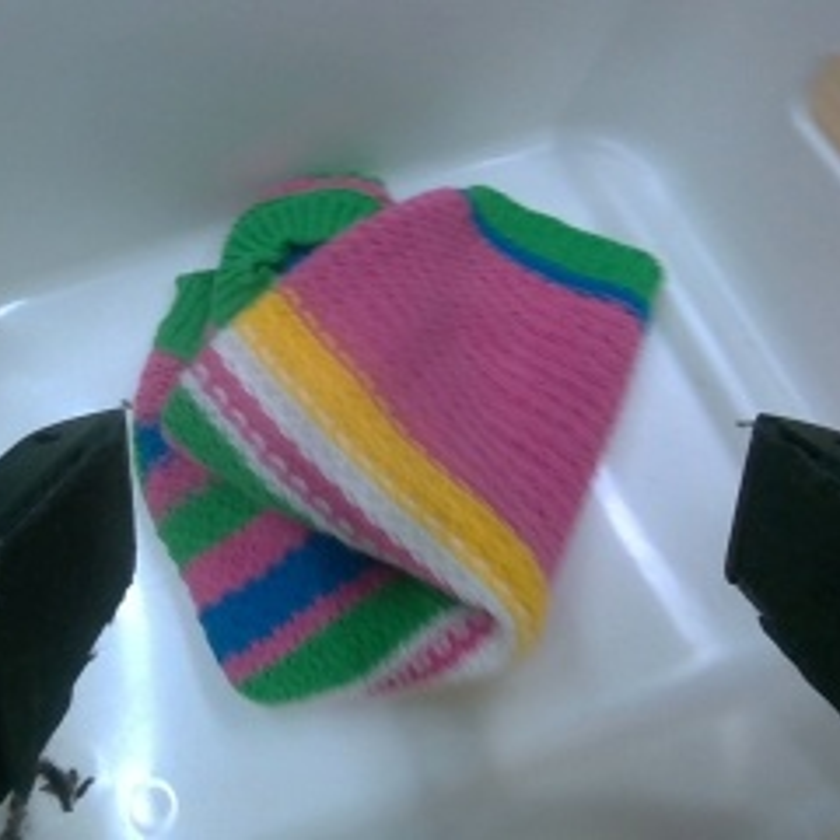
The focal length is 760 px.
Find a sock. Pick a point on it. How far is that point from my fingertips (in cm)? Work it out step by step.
Where the fingertips would meet: at (416, 463), depth ~ 11.2 cm
Sock: at (397, 400), depth ~ 17.6 cm
Forward = object depth - fingertip depth = 17.6 - 11.2 = 6.4 cm
Right of the fingertips ~ 0.1 cm
Down from the fingertips ~ -1.1 cm
Straight-line distance = sqrt(forward**2 + right**2 + down**2) = sqrt(6.4**2 + 0.1**2 + (-1.1)**2) = 6.5 cm
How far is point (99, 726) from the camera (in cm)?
19.2
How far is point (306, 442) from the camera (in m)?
0.17
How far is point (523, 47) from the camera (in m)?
0.23
